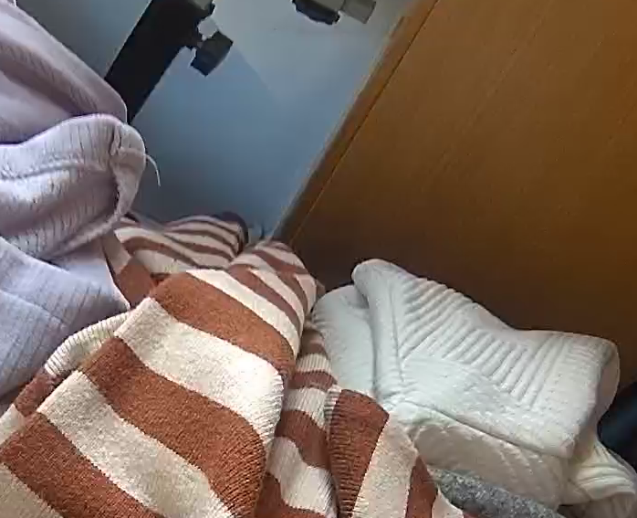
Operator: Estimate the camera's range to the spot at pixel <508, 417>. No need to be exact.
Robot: 24 cm
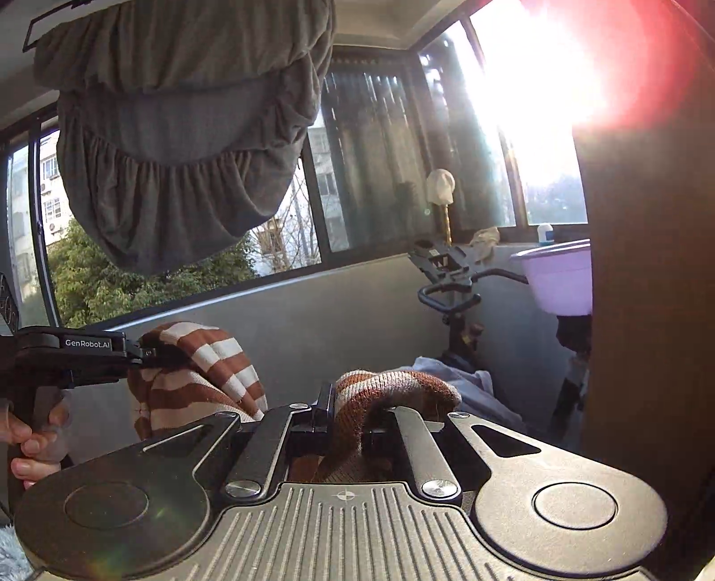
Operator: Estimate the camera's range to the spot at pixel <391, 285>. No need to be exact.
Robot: 168 cm
